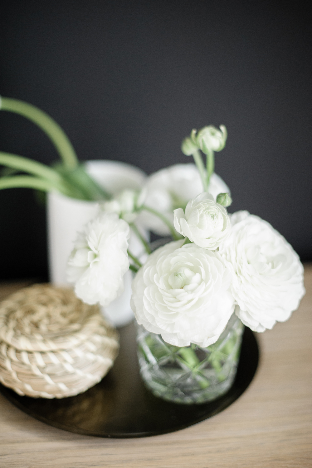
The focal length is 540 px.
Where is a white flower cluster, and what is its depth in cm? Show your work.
Position in the image: (189, 262)
Edge pixels: (86, 226), (304, 288)
Size in the image = √((304 − 86)² + (288 − 226)²) = 227 px
Physical size ≈ 15.1 cm
Distance = focal length × physical size ÷ size in the image = 540 × 15.1 ÷ 227 = 35.9 cm
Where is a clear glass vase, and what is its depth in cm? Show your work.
Position in the image: (190, 365)
Edge pixels: (140, 371), (239, 359)
Size in the image = √((239 − 140)² + (371 − 359)²) = 100 px
Physical size ≈ 8.0 cm
Distance = focal length × physical size ÷ size in the image = 540 × 8.0 ÷ 100 = 43.2 cm
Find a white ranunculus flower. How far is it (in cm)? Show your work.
Position in the image: (262, 271)
Edge pixels: (245, 211), (275, 322)
Size in the image = √((275 − 245)² + (322 − 211)²) = 115 px
Physical size ≈ 7.8 cm
Distance = focal length × physical size ÷ size in the image = 540 × 7.8 ÷ 115 = 36.6 cm
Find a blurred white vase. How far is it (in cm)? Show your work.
Position in the image: (79, 216)
Edge pixels: (93, 162), (103, 313)
Size in the image = √((103 − 93)² + (313 − 162)²) = 151 px
Physical size ≈ 14.6 cm
Distance = focal length × physical size ÷ size in the image = 540 × 14.6 ÷ 151 = 52.2 cm
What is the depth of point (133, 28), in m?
0.541
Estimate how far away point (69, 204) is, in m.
0.480
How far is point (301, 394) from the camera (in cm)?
44.9
